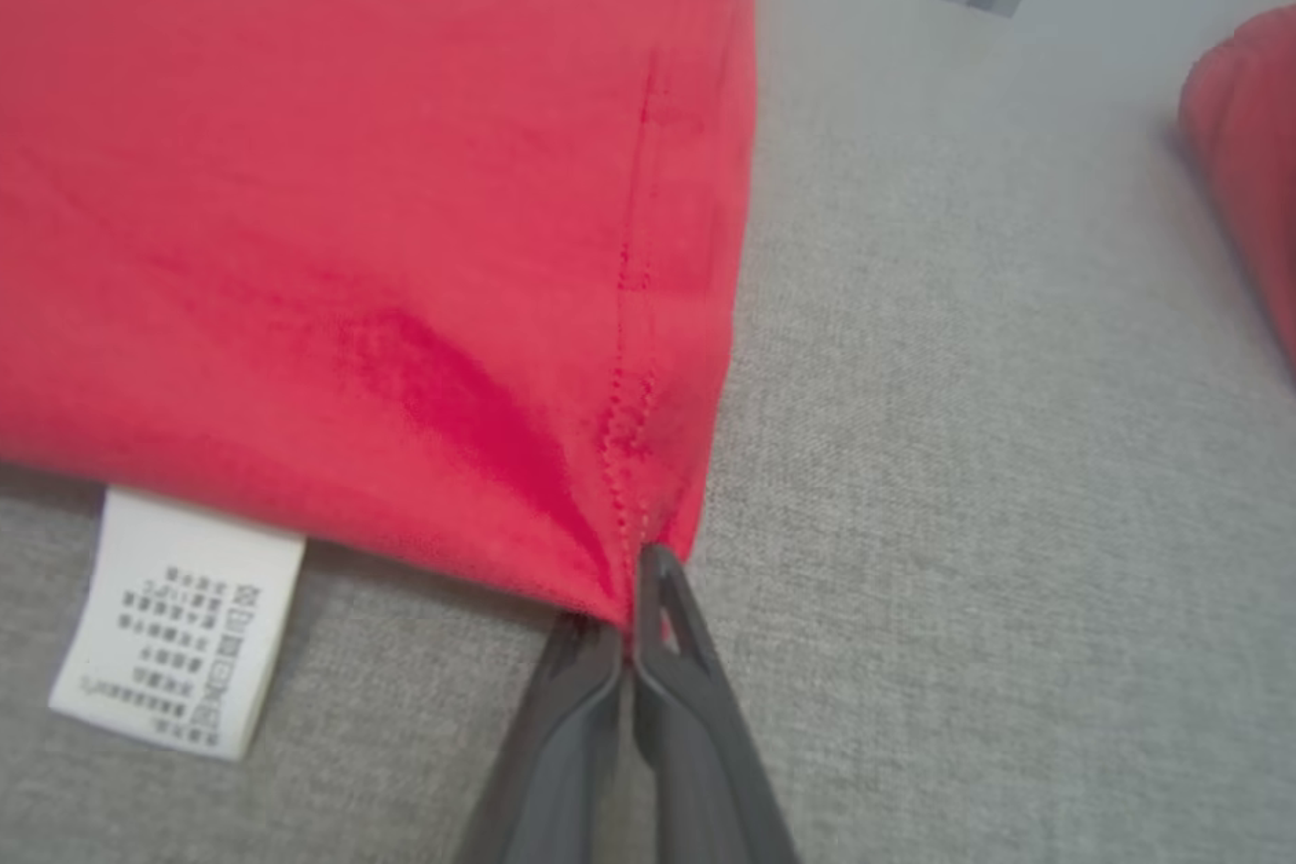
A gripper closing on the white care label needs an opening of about 2.6 centimeters.
